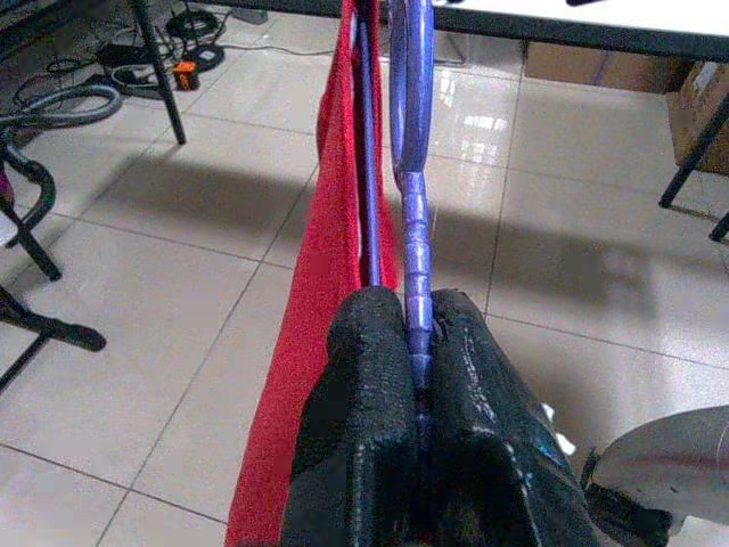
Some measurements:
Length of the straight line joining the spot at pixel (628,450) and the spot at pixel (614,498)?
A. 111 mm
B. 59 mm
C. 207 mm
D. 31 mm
B. 59 mm
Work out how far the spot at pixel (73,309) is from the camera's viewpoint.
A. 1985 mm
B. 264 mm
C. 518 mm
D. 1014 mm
D. 1014 mm
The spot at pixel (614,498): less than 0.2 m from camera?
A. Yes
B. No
B. No
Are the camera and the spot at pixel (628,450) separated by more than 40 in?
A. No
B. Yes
A. No
